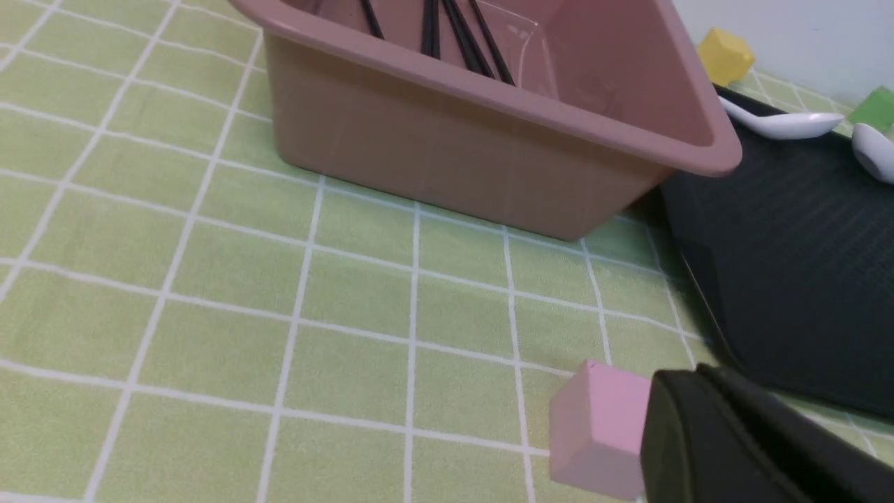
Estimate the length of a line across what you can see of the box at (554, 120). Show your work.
Real size ≈ 20.8 cm
Edge pixels: (272, 120), (728, 120)
Apparent size = 728 − 272 = 456 px
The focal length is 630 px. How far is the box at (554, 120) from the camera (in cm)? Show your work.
Depth = focal length × real size / apparent size = 630 × 20.8 / 456 = 28.7 cm
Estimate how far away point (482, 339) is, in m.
0.275
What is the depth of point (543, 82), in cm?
44.7
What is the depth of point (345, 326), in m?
0.253
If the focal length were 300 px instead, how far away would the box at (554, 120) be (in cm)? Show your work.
Depth = focal length × real size / apparent size = 300 × 20.8 / 456 = 13.7 cm
